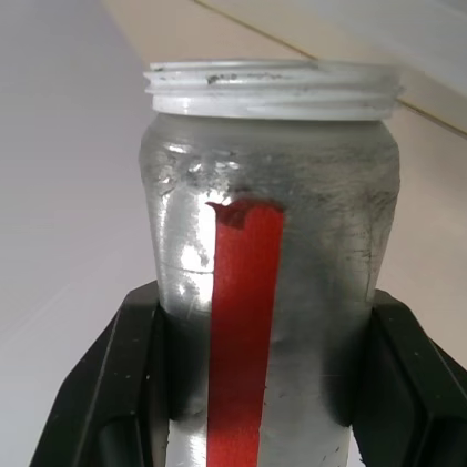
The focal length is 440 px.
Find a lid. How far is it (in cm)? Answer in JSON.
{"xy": [286, 89], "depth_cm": 5.9}
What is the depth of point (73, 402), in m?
0.06
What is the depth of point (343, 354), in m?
0.07
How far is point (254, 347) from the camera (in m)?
0.07
